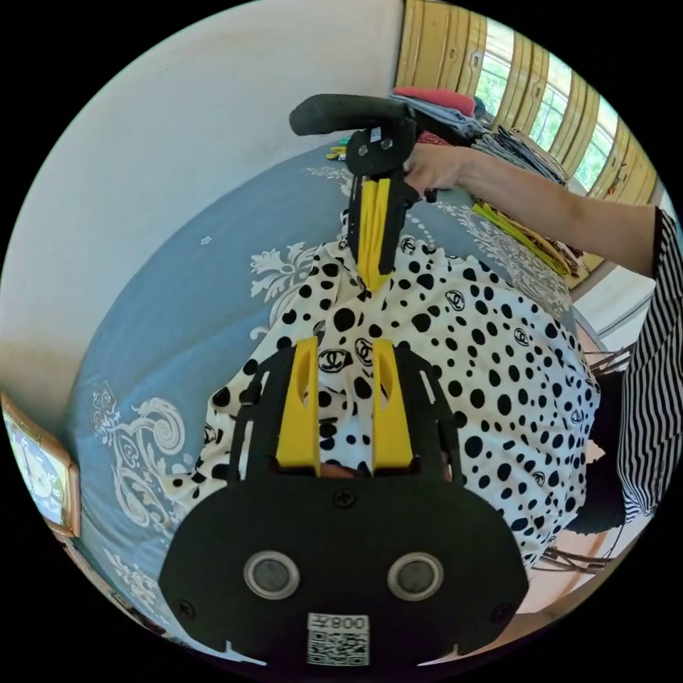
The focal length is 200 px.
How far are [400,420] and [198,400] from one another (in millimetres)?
202

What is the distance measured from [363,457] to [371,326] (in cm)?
13.0

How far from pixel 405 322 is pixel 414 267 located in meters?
0.09

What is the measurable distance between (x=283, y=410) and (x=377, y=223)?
0.534 feet

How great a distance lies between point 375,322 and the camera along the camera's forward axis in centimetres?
21.3

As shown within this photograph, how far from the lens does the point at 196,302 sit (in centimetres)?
21.2

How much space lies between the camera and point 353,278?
0.23 m

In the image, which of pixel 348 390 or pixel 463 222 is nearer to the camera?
pixel 348 390

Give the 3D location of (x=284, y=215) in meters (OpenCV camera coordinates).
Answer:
(-0.101, -0.218, 0.282)

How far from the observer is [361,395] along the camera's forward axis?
0.577 ft

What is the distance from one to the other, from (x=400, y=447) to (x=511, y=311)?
0.991 ft

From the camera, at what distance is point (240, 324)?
206 mm

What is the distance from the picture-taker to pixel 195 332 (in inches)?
7.79

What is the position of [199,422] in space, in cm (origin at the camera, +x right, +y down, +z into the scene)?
(-14.8, 7.7, 16.4)

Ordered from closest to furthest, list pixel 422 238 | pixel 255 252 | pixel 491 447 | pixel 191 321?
pixel 491 447
pixel 191 321
pixel 255 252
pixel 422 238

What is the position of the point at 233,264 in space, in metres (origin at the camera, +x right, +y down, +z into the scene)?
(-0.153, -0.114, 0.237)

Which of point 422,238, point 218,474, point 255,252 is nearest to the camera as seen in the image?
point 218,474

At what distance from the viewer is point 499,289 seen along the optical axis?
23.9 cm

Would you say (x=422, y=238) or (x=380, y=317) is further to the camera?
(x=422, y=238)

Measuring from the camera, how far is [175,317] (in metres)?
0.20

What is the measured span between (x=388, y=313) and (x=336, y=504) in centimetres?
19.8

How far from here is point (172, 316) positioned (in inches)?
7.97
